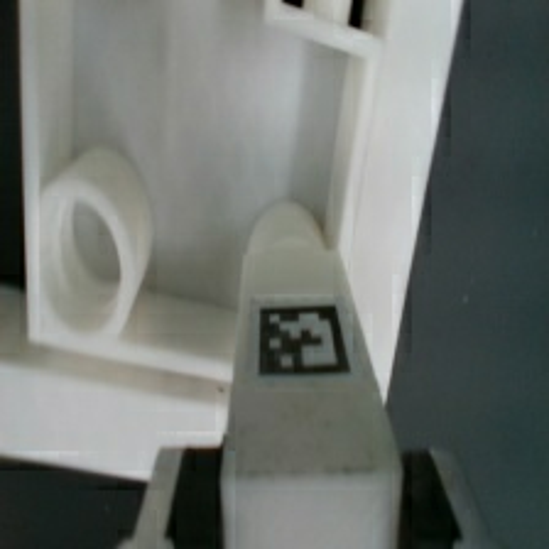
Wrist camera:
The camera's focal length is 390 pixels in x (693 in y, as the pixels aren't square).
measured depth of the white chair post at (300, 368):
80 mm
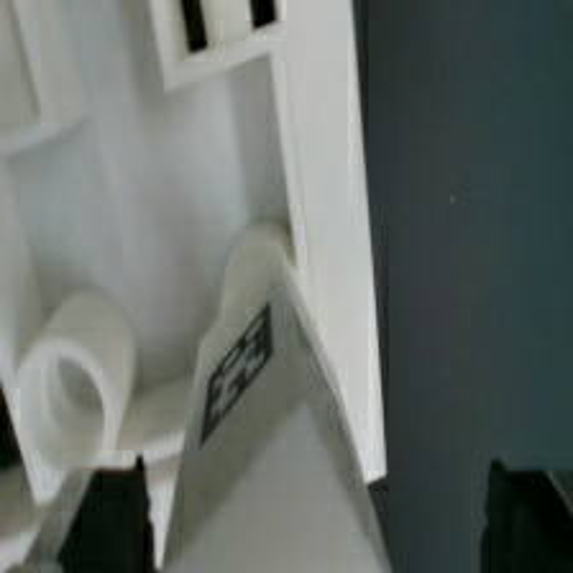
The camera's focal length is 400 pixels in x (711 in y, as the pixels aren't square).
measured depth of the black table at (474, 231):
170 mm
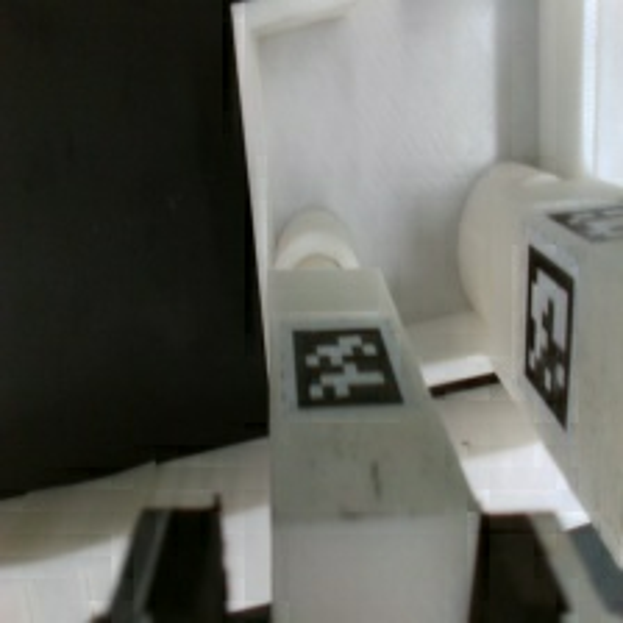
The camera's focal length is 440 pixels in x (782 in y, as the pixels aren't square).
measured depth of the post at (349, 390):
82 mm
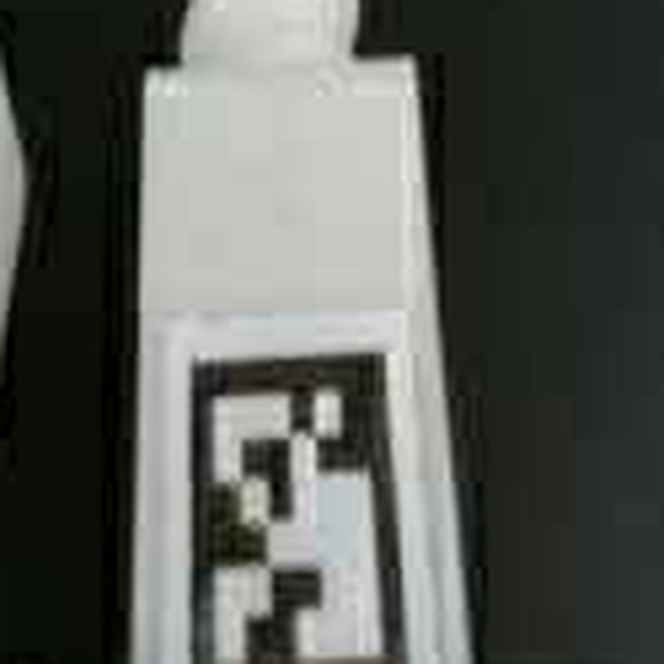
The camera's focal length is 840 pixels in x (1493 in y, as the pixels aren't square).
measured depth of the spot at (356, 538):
73 mm
